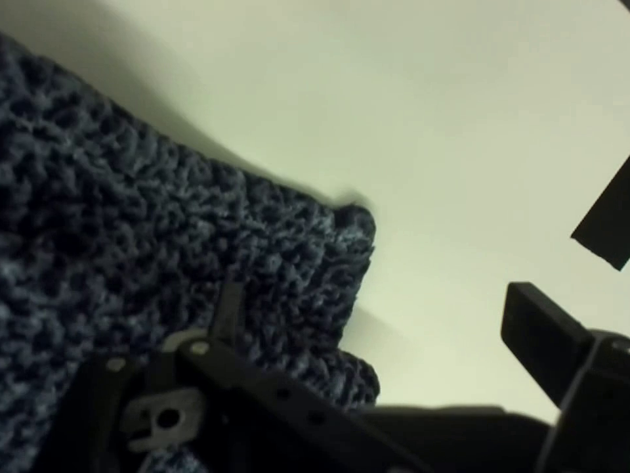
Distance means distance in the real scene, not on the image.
Could you work out the distance between the point at 295,130 and the point at 300,313? -> 9.5 centimetres.
camera to the point at 295,130 longer than camera to the point at 21,344? -> Yes.
Okay, the point at 300,313 versus the point at 33,364: which one's closer to the camera? -> The point at 33,364.
Depth of the point at 130,62 from the viewer? -> 21.1 centimetres.
Checking: how far is the point at 504,384 from my camera right now? -> 32.4 centimetres.
Is the gap between the camera and the point at 495,56 smaller than 60 centimetres? -> Yes.
How far apart are the point at 130,62 and the point at 21,344 in real space, point to point? -> 12.8 centimetres.
